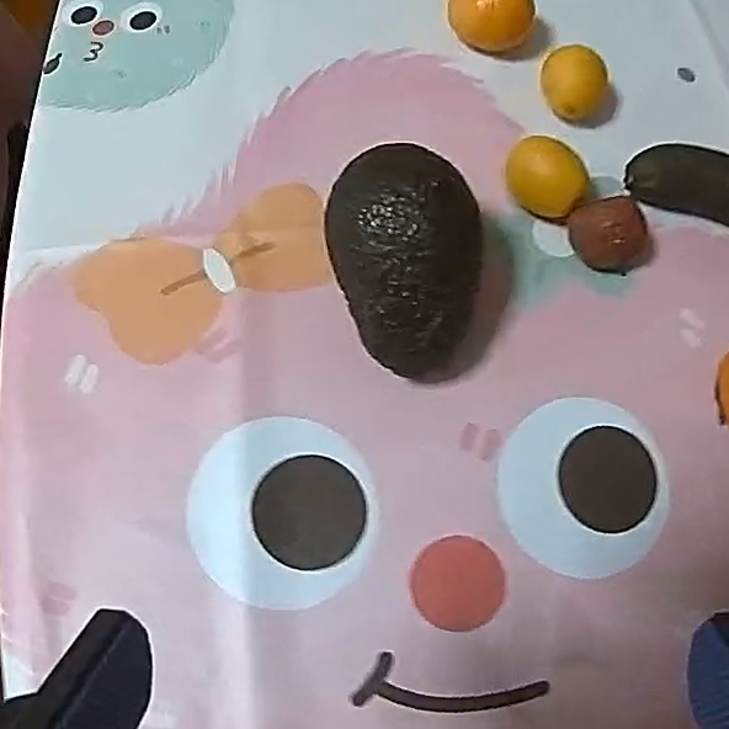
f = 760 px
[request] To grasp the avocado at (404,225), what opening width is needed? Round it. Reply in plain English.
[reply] Around 0.05 m, I'd say.
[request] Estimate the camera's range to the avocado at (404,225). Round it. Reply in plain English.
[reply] I'd say 0.25 m.
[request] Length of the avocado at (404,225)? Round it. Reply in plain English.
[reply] About 0.08 m, I think.
